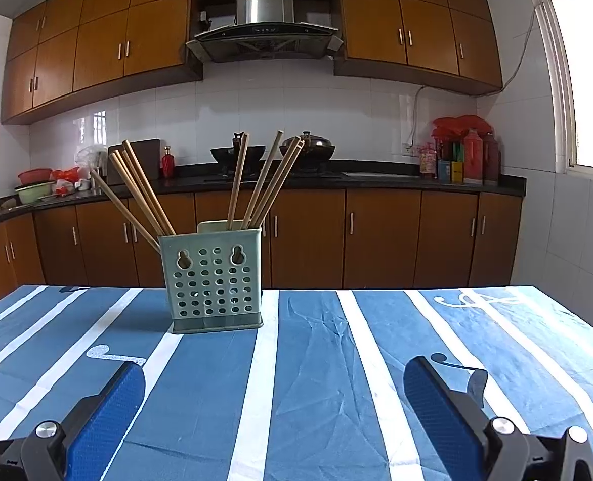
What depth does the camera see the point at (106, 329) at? 40 cm
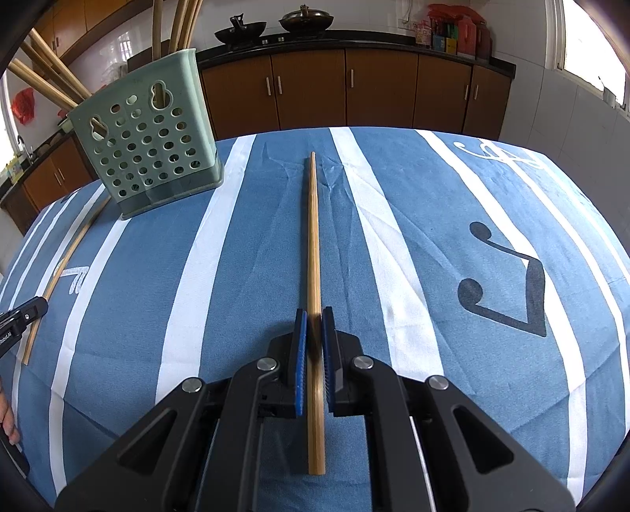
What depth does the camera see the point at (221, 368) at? 11 cm
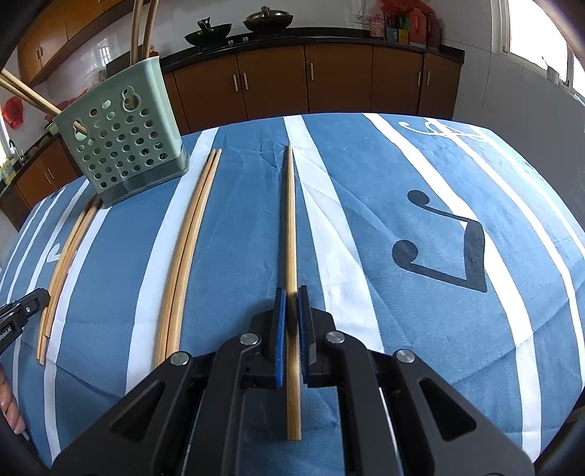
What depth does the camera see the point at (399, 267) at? 14 cm
